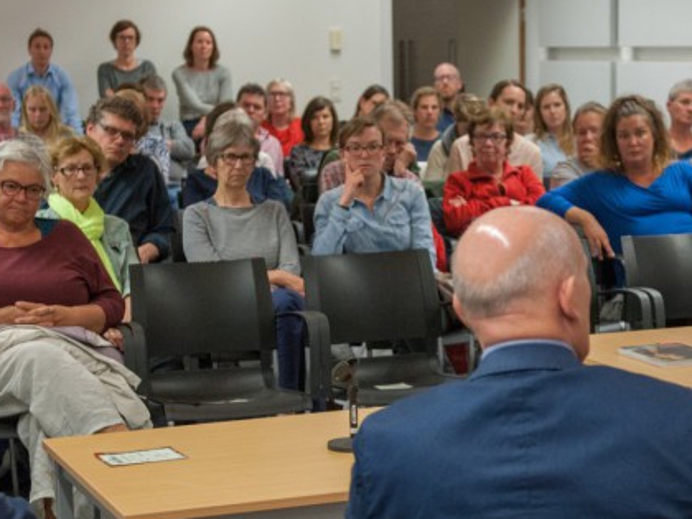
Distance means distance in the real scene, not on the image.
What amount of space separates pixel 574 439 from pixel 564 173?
5.89 metres

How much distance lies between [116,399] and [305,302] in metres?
0.99

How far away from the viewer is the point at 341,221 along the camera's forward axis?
6.38 metres

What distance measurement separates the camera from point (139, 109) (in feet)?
22.8

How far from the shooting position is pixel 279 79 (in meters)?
12.4

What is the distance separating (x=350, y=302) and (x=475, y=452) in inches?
141

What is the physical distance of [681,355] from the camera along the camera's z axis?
14.3 feet

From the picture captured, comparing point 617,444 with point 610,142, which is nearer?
point 617,444

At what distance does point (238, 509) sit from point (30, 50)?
32.6 ft

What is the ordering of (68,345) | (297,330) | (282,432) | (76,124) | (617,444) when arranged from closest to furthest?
(617,444)
(282,432)
(68,345)
(297,330)
(76,124)

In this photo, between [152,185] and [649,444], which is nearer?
[649,444]

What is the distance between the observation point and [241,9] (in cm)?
1343

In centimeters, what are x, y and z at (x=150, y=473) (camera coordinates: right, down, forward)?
(-40, 44, 320)

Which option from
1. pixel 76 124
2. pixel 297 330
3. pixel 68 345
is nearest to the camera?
pixel 68 345

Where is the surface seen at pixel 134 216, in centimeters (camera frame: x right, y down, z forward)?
(-93, -19, 683)

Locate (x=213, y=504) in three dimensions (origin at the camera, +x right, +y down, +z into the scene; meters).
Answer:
(-0.25, 0.47, 2.93)

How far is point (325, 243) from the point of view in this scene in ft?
20.8

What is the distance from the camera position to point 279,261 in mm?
6211

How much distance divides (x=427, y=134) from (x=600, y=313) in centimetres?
415

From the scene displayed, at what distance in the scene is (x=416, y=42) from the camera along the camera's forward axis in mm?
15166

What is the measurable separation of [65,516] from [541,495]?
69.2 inches

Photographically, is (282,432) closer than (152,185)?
Yes

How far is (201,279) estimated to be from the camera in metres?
5.43
